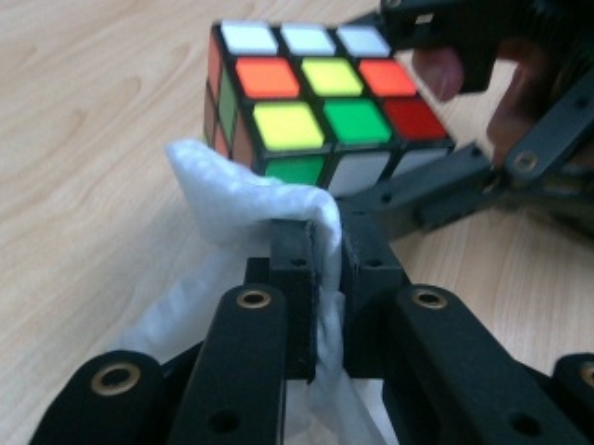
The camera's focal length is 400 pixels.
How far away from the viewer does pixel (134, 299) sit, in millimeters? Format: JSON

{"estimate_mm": 158}

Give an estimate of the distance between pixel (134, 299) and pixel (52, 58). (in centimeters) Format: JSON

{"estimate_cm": 16.9}

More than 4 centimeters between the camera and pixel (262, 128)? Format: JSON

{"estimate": true}

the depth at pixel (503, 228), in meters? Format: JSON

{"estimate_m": 0.225}

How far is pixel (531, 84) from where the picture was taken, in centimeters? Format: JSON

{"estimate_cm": 15.7}

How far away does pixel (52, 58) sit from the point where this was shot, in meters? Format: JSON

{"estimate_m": 0.232}

